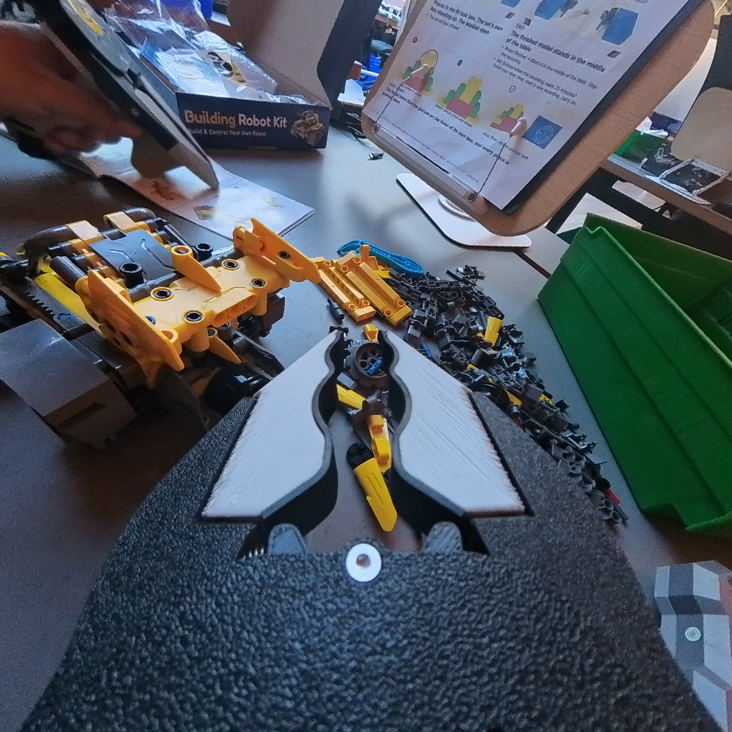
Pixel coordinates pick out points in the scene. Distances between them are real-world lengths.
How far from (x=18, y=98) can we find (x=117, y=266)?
24.8cm

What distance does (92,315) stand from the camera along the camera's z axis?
0.134 m

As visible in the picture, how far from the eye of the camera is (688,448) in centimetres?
20.0

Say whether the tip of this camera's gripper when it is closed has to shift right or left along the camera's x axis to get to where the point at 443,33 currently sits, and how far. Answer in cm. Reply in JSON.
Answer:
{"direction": "right", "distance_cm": 10.0}

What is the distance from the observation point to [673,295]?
38.4 cm

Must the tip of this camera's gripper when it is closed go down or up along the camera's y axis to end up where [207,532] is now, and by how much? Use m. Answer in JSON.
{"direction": "down", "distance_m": 0.046}

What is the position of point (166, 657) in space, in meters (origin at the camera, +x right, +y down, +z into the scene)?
(-0.027, 0.039, 0.041)

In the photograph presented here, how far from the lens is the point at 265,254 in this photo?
0.552 feet

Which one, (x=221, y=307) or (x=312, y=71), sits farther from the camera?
(x=312, y=71)

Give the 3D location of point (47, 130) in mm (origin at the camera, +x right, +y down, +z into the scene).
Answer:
(-280, -207, 270)

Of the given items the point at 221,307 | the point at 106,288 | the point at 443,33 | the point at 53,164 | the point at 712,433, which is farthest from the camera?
the point at 443,33

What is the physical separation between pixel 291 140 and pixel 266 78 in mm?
189

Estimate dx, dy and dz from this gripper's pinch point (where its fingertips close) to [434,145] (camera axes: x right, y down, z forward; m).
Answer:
(0.088, -0.268, 0.241)

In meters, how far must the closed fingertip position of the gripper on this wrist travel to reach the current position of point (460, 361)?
0.126

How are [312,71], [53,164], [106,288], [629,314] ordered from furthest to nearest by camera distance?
[312,71] → [53,164] → [629,314] → [106,288]

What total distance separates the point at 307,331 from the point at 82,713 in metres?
0.229

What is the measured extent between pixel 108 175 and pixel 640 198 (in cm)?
196.9

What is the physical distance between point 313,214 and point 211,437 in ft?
1.210

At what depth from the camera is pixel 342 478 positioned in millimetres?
185

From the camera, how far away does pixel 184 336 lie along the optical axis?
0.131 m

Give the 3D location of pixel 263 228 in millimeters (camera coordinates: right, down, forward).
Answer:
(-55, -74, 164)

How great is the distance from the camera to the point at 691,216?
1.209 meters

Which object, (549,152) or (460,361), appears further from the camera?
(549,152)

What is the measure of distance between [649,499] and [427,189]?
519 mm

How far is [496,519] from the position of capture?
63 millimetres

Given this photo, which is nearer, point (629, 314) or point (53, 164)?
point (629, 314)

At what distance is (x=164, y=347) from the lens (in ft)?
0.393
